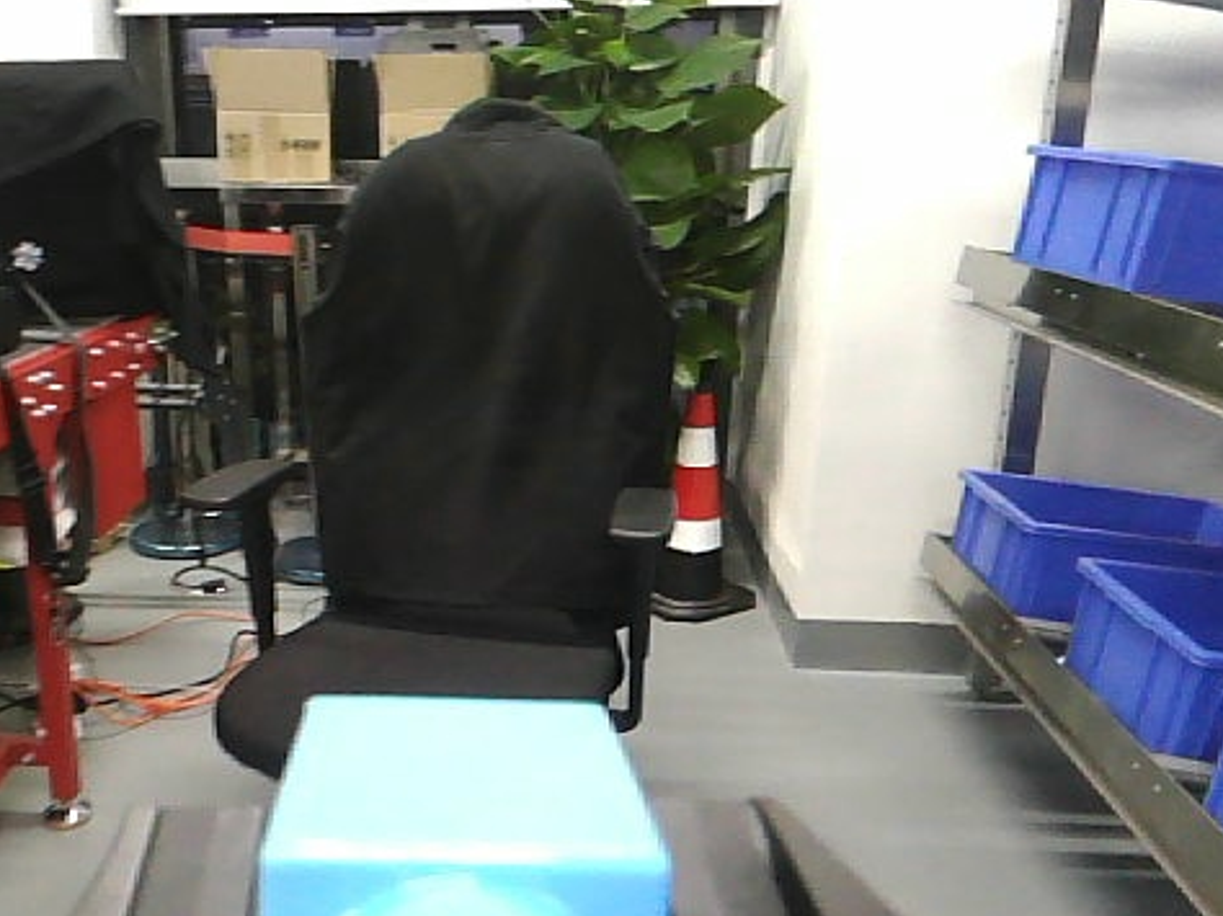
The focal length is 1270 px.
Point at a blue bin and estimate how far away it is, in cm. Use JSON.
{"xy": [1139, 223], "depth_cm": 167.0}
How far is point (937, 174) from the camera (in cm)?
232.9
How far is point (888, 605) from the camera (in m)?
2.613
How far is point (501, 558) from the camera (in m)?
1.888
